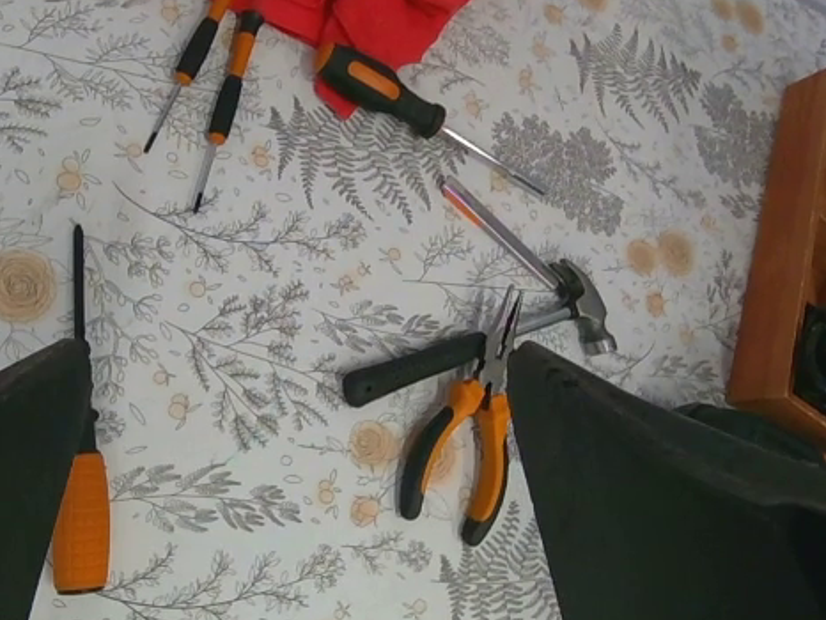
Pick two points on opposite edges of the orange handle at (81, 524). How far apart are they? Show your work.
Actual size ≈ 6.3 cm
Edges: (81, 452), (81, 592)
Apparent size = 592 - 452 = 140 px
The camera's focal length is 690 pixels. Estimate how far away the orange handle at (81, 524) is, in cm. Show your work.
Distance from the camera = focal length × actual size / apparent size = 690 × 6.3 / 140 = 31.1 cm
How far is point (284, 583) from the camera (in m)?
0.377
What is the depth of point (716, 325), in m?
0.559
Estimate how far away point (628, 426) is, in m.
0.097
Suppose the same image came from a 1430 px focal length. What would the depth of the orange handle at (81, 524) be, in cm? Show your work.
Distance from the camera = focal length × actual size / apparent size = 1430 × 6.3 / 140 = 64.3 cm
